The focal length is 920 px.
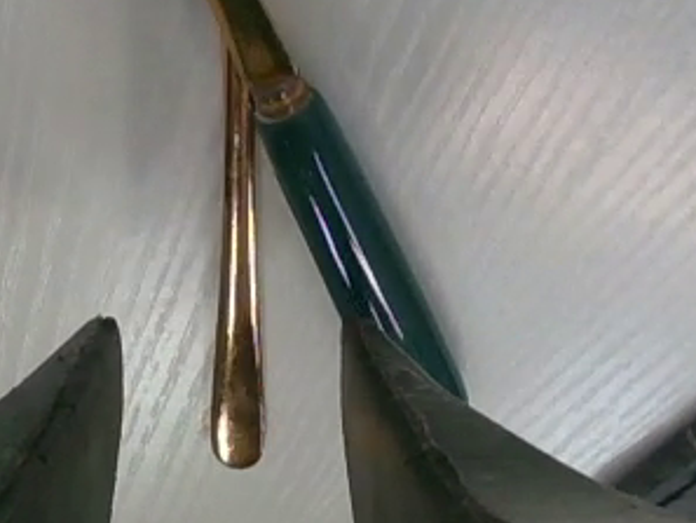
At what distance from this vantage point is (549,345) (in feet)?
0.584

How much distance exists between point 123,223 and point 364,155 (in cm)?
4.5

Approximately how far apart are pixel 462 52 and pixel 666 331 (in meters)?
0.072

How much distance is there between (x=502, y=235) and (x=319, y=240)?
0.033 metres

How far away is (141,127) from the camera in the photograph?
0.468 ft

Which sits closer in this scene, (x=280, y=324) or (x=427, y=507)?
(x=427, y=507)

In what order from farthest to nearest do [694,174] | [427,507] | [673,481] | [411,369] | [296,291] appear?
1. [673,481]
2. [296,291]
3. [694,174]
4. [411,369]
5. [427,507]

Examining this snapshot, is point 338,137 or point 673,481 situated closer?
point 338,137

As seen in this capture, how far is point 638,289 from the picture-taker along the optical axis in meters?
0.167

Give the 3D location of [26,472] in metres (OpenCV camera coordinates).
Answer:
(-0.030, 0.020, 0.084)

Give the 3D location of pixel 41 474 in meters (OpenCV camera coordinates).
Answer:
(-0.029, 0.020, 0.085)

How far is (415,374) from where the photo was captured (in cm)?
12.1

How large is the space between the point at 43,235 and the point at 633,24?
103 mm

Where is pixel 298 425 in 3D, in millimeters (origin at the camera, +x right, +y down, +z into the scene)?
(-11, 35, 198)

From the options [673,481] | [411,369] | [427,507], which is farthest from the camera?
[673,481]

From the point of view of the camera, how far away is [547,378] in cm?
18.5

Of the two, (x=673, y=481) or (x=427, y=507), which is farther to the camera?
(x=673, y=481)

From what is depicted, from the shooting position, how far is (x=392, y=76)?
0.136 metres

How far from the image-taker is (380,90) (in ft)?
0.453

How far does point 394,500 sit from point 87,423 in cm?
3.8

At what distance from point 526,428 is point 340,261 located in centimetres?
7.1

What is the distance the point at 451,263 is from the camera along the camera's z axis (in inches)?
6.43

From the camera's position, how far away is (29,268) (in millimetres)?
165
